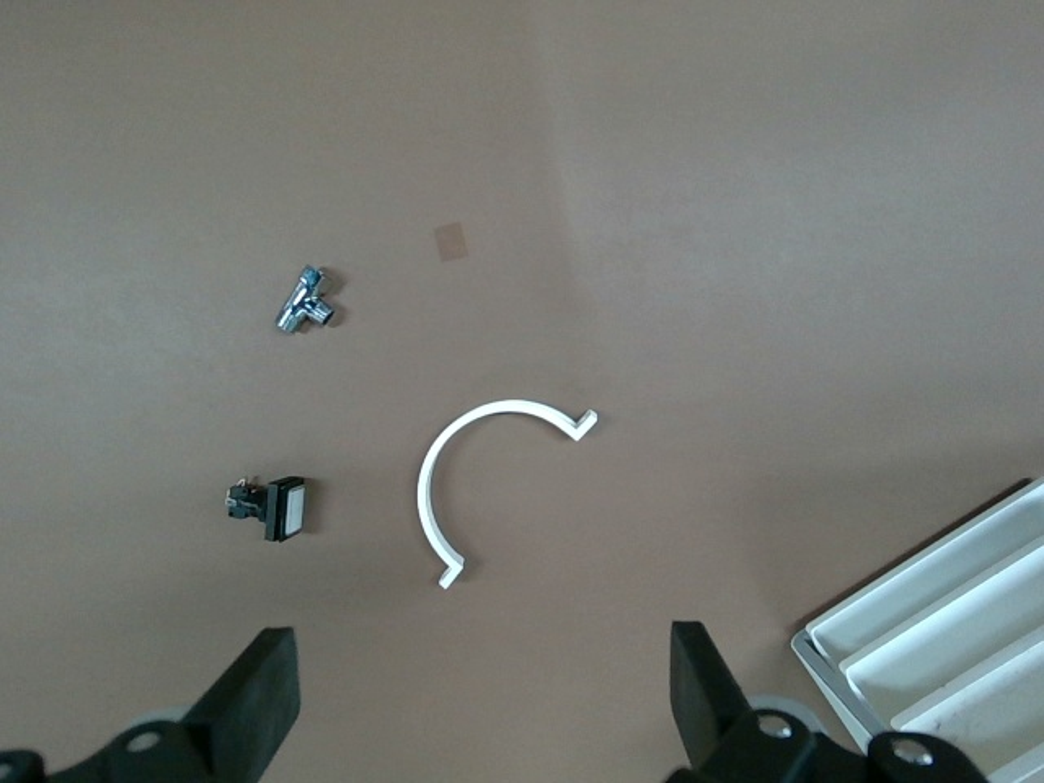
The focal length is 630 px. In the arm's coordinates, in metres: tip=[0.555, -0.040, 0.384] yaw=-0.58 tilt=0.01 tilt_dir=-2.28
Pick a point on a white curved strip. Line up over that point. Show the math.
White curved strip: at (578, 428)
Spot straight below the gripper: (516, 426)
Error right in the picture ≈ 0.052 m
Error up in the picture ≈ 0.001 m
Picture right, in the arm's axes = (cos(yaw), sin(yaw)) = (cos(-0.58), sin(-0.58)) = (0.836, -0.548)
Picture up, in the arm's axes = (-sin(yaw), cos(yaw)) = (0.548, 0.836)
Move = error right × picture right + error up × picture up = 0.052 × (0.836, -0.548) + 0.001 × (0.548, 0.836) = (0.044, -0.028) m
Goal = tip + move = (0.555, -0.040) + (0.044, -0.028) = (0.599, -0.068) m
Length of the move = √(0.044² + (-0.028)²) = 0.052 m
Lined up already (within 0.02 m)? 0.052 ≥ 0.02, so no
